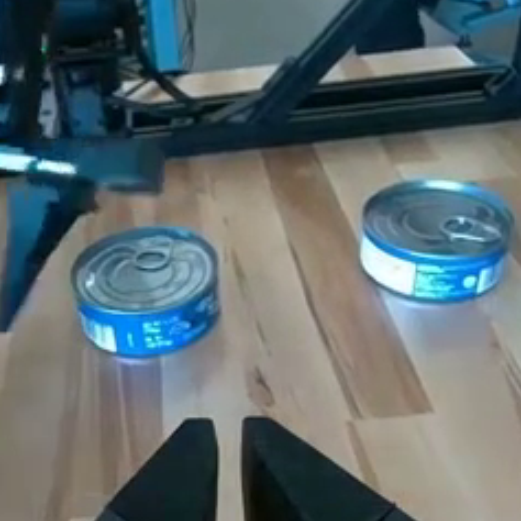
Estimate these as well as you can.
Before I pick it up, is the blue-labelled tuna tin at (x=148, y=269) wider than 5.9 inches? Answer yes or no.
No
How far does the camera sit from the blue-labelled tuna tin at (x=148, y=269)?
410 millimeters
